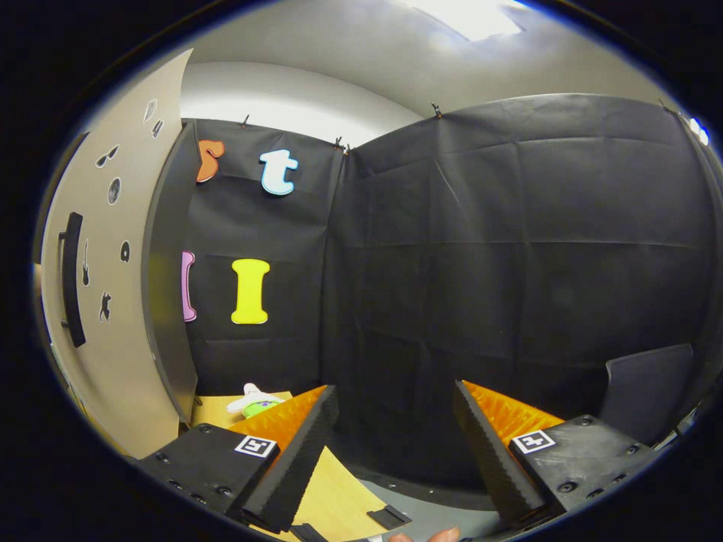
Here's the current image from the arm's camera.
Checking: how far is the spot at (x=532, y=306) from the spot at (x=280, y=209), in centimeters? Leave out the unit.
107.0
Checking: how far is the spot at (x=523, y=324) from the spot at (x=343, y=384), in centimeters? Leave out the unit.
90.0
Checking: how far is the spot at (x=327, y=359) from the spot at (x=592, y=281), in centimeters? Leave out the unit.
118.1
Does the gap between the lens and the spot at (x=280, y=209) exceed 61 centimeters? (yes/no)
yes
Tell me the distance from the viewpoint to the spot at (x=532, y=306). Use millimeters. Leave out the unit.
497
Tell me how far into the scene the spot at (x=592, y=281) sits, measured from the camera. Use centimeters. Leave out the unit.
37.9
